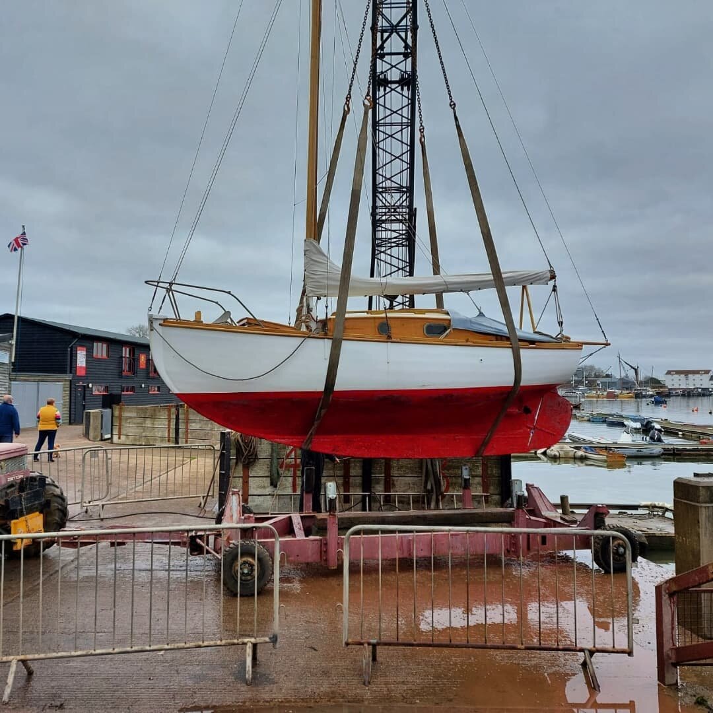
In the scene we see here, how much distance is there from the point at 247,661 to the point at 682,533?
406 centimetres

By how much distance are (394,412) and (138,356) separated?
26.9m

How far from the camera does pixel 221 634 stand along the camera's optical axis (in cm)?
372

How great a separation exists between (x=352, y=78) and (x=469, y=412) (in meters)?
5.58

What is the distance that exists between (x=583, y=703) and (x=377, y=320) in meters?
5.17

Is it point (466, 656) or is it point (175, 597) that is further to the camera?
point (175, 597)

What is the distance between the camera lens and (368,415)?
701 centimetres

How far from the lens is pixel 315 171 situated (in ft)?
27.3

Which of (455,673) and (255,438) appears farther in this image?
(255,438)

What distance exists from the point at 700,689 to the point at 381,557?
266 centimetres

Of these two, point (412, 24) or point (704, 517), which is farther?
point (412, 24)

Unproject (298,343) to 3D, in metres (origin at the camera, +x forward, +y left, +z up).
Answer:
(6.54, 0.74, 0.16)

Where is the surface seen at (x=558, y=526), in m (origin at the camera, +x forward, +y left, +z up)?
(6.02, -2.38, -2.00)

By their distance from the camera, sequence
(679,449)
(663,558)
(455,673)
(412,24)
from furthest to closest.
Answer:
(679,449) → (412,24) → (663,558) → (455,673)

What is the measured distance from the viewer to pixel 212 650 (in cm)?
381

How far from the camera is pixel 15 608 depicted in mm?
4480

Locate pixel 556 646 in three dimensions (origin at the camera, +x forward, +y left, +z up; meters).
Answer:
(3.44, -1.34, -1.95)

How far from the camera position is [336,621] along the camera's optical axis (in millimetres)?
4414

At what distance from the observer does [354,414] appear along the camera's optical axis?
6961 mm

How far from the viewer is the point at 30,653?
11.3 ft

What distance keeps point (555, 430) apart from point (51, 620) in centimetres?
660

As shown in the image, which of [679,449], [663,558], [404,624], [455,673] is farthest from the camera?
[679,449]

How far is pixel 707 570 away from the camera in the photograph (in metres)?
3.20
